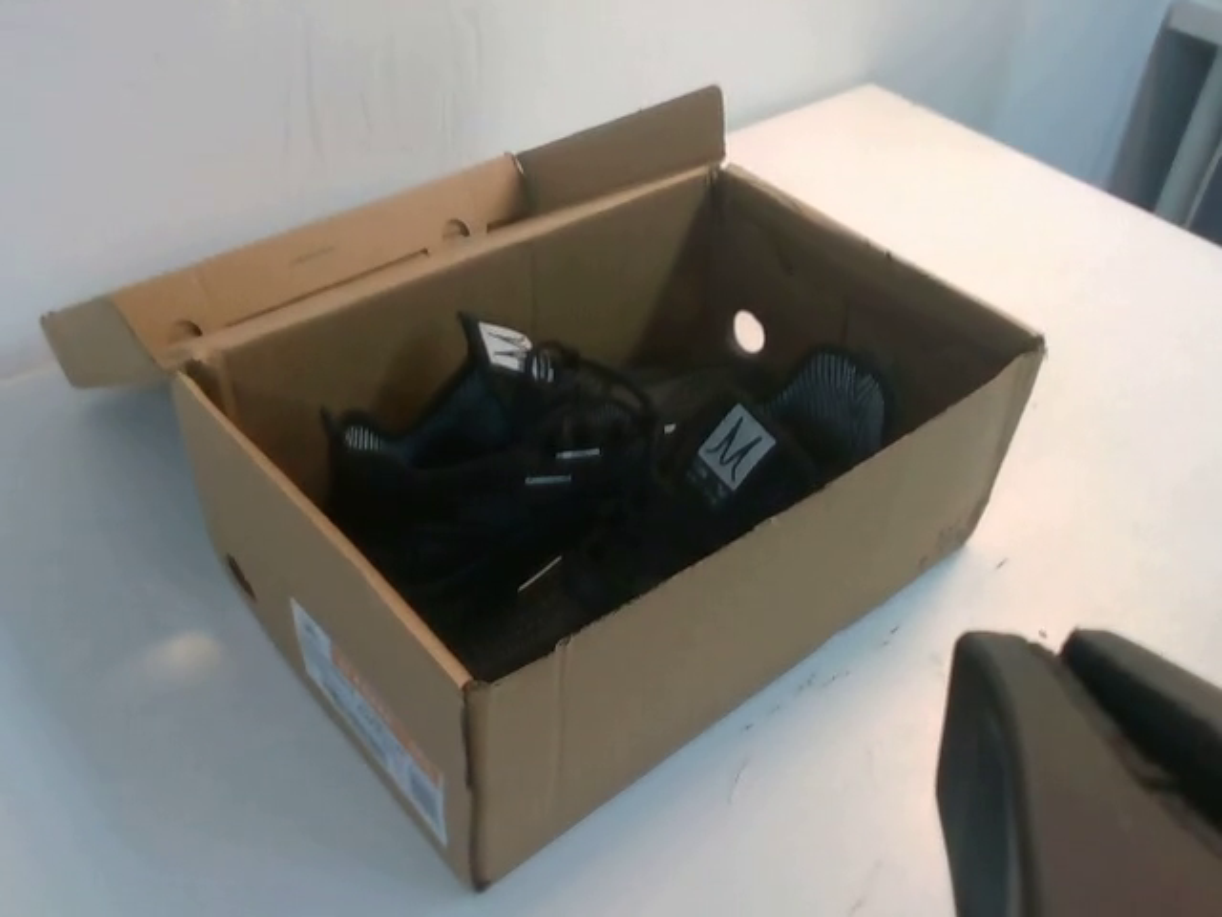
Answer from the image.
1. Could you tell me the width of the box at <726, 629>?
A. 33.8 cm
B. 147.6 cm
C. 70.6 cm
A
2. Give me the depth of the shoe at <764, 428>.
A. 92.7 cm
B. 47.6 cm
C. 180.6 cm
B
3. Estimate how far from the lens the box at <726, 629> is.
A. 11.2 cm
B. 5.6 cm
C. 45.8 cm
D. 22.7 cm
C
